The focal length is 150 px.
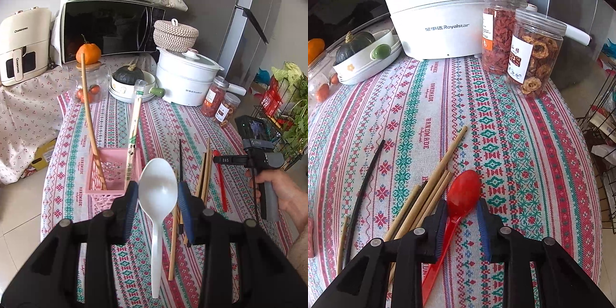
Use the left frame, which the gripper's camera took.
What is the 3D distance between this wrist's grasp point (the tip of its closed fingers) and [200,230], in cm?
6.7

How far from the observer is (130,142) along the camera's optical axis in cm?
20.7

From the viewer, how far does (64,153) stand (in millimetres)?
296

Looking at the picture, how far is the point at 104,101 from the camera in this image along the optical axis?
17.49 inches

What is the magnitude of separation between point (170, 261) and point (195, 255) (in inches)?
1.93

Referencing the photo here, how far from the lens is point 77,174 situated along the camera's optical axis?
27.4 cm

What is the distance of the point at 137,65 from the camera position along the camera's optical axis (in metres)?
0.627

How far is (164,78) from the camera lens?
449 mm

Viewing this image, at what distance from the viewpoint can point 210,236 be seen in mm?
63

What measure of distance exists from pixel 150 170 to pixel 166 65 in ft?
1.340

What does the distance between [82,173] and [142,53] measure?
2.075 feet

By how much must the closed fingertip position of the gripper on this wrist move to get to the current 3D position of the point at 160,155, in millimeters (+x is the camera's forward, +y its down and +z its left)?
(216, -26, -12)

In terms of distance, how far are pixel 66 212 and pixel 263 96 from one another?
0.733 meters

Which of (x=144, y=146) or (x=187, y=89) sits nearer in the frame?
(x=144, y=146)

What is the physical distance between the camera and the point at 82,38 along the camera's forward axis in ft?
1.112

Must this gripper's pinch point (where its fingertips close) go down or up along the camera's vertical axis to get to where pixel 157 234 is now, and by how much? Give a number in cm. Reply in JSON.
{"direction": "down", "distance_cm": 3.9}

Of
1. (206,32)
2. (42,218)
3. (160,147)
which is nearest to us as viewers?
(42,218)

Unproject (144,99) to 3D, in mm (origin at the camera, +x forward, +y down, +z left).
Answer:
(451, -178, 30)

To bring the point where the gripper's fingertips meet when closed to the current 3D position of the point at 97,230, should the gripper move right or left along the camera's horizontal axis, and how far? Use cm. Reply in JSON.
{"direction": "left", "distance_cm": 3.3}

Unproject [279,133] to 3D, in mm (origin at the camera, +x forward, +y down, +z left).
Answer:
(393, -72, -475)

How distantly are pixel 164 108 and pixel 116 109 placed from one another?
0.532 ft

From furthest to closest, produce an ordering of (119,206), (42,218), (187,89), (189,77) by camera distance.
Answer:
(187,89) → (189,77) → (42,218) → (119,206)

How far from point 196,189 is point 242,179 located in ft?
0.497

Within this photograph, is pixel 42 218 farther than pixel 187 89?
No

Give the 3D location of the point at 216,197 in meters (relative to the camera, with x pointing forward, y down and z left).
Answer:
(0.296, 0.099, -0.140)

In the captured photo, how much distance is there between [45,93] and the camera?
1.362 feet
